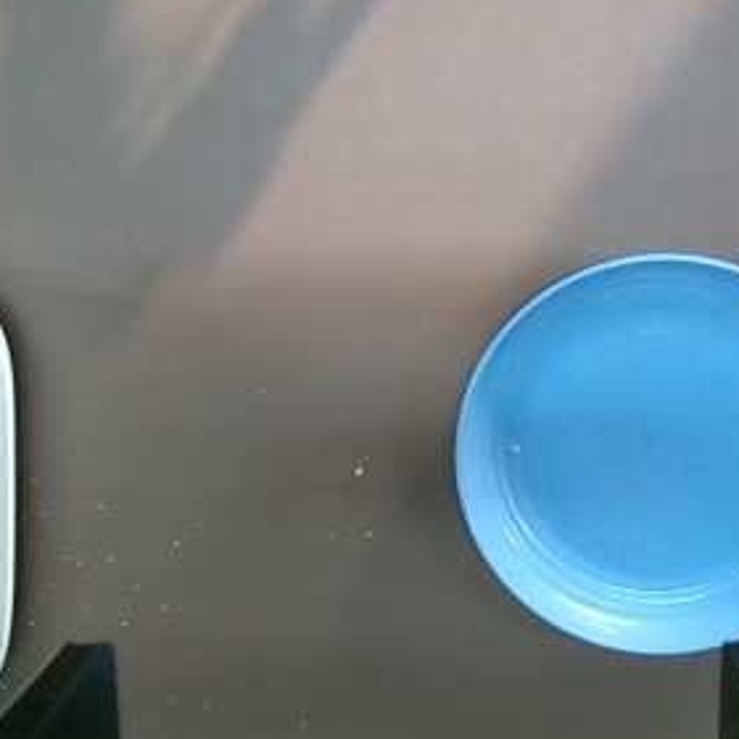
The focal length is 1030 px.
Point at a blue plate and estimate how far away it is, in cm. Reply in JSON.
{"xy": [663, 444], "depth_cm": 50.9}
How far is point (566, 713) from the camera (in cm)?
53.6
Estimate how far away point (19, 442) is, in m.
0.523
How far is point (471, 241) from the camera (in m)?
0.504
